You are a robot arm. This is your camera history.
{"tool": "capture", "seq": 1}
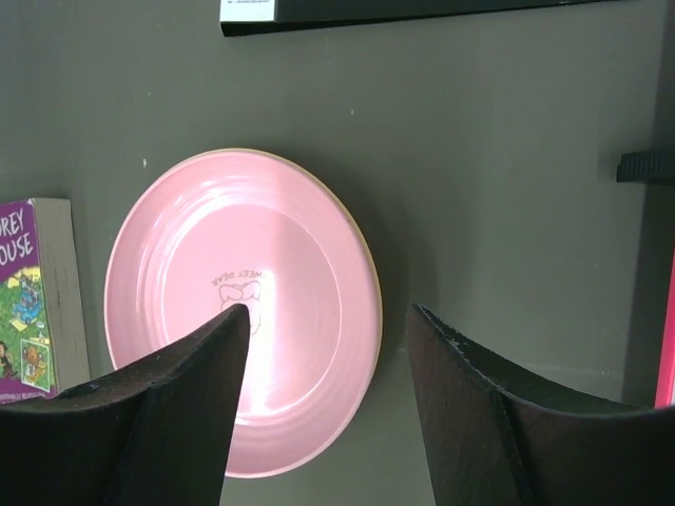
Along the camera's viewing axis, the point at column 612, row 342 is 21.1 centimetres out.
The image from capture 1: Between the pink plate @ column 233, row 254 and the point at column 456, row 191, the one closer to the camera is the point at column 456, row 191.
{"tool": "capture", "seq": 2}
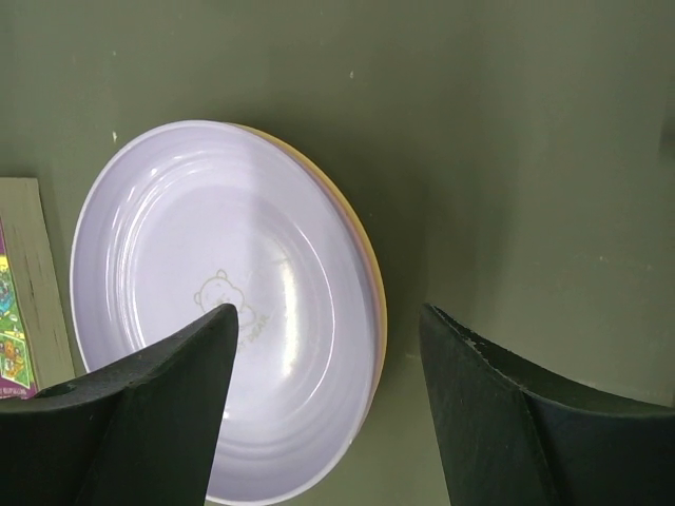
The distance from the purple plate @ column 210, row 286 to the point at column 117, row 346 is 8.2 centimetres.
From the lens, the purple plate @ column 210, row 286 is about 23.5 centimetres away.
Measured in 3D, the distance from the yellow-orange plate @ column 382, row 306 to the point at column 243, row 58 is 15.6 centimetres.
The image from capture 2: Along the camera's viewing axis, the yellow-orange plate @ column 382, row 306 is 18.8 centimetres out.
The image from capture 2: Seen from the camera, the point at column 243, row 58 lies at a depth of 22.7 centimetres.
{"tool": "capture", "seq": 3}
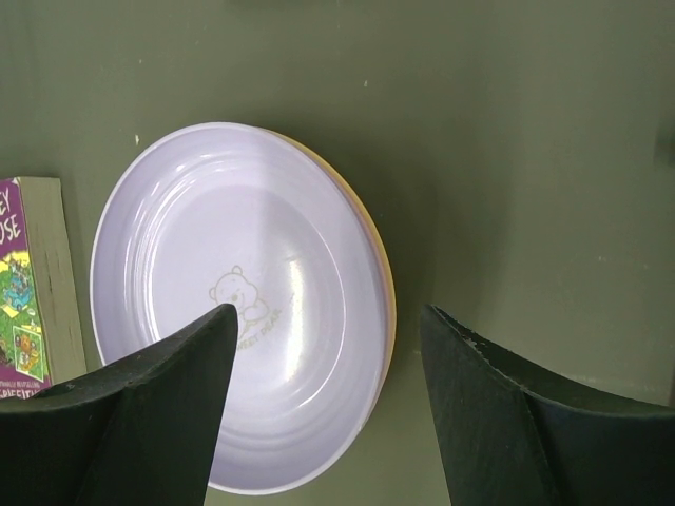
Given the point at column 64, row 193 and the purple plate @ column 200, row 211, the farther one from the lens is the point at column 64, row 193.
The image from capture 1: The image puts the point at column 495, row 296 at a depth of 23.0 centimetres.
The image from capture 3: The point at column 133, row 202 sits 24.8 centimetres from the camera.
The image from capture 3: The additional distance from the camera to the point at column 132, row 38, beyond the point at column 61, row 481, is 21.9 centimetres.
